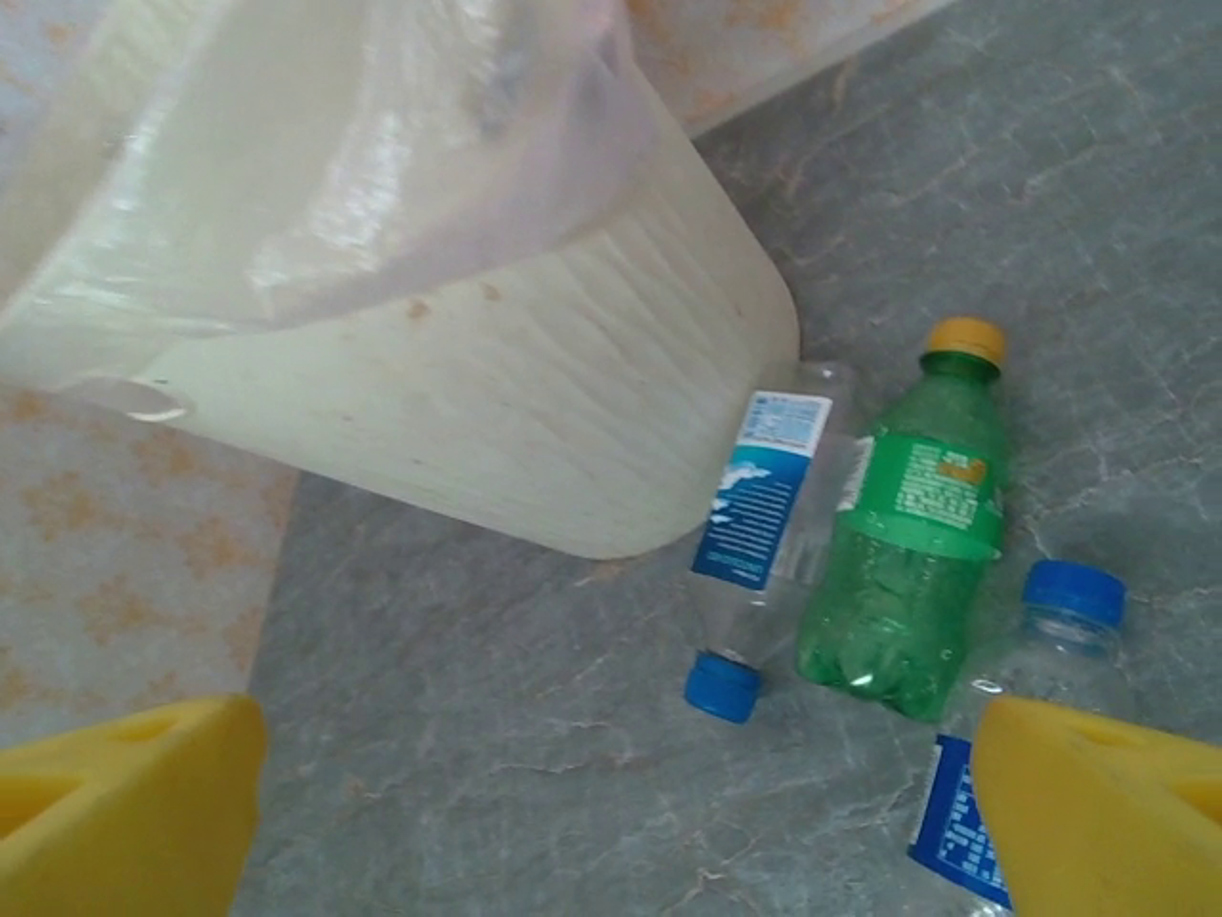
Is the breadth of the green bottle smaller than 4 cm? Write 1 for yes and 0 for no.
0
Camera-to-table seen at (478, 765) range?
Roughly 43.5 cm
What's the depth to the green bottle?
Roughly 27.5 cm
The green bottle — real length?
Roughly 15.8 cm
